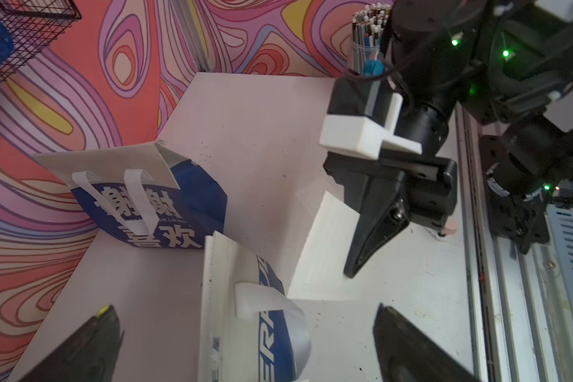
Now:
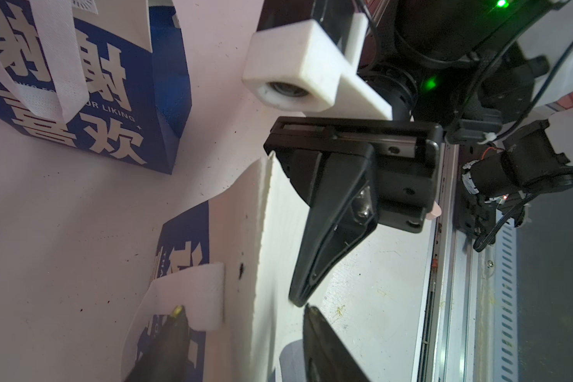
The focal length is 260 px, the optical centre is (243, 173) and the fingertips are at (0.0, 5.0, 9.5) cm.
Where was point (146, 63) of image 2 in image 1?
[179, 194]
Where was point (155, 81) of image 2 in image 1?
[188, 199]
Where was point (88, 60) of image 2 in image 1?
[155, 200]
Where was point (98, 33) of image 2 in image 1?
[156, 187]
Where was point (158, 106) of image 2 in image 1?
[198, 209]
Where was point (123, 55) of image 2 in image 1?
[168, 193]
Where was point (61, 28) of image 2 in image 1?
[139, 192]
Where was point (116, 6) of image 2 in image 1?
[158, 175]
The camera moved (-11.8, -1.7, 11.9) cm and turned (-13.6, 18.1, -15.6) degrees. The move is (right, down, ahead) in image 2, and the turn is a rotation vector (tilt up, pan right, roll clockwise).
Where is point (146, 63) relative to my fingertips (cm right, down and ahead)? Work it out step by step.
In image 1: (179, 194)
Lens distortion: small
Without the rotation = (179, 194) rotated by (13.6, -18.1, 15.6) degrees = (85, 97)
Shift in x = 85 - 146 = -61 px
Pixels from centre = 85 - 243 = -158 px
Depth = (focal length × move right - pixels from centre × move ahead) / shift = (260 × (-11.8) - (-158) × 11.9) / (-61) = (-3068 - (-1880.2)) / (-61) = -1187.8 / (-61) = 19.5 cm
Right of the camera ≈ -7.3 cm
Down from the camera ≈ -7.8 cm
Offset = (right, down, depth) - fingertips = (-7.3, -7.8, 19.5) - (0.0, 5.0, 9.5) = (-7.3, -12.8, 10.0) cm
Between the fingers? no
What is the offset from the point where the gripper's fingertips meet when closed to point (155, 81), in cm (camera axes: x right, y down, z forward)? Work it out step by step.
In image 1: (188, 199)
Lens distortion: small
Without the rotation = (188, 199) rotated by (13.6, -18.1, 15.6) degrees = (95, 106)
Shift in x = 95 - 155 = -60 px
Pixels from centre = 95 - 243 = -148 px
Depth = (focal length × move right - pixels from centre × move ahead) / shift = (260 × (-11.8) - (-148) × 11.9) / (-60) = (-3068 - (-1761.2)) / (-60) = -1306.8 / (-60) = 21.8 cm
Right of the camera ≈ -7.4 cm
Down from the camera ≈ -7.3 cm
Offset = (right, down, depth) - fingertips = (-7.4, -7.3, 21.8) - (0.0, 5.0, 9.5) = (-7.4, -12.3, 12.3) cm
Between the fingers? no
